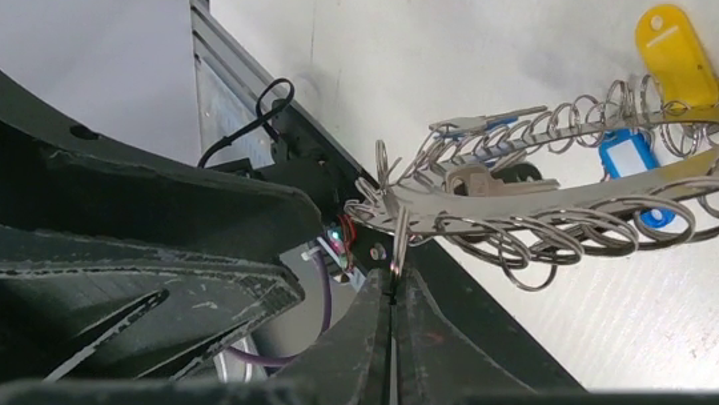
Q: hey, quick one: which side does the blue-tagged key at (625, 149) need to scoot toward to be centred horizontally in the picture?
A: left
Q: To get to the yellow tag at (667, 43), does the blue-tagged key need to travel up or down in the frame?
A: up
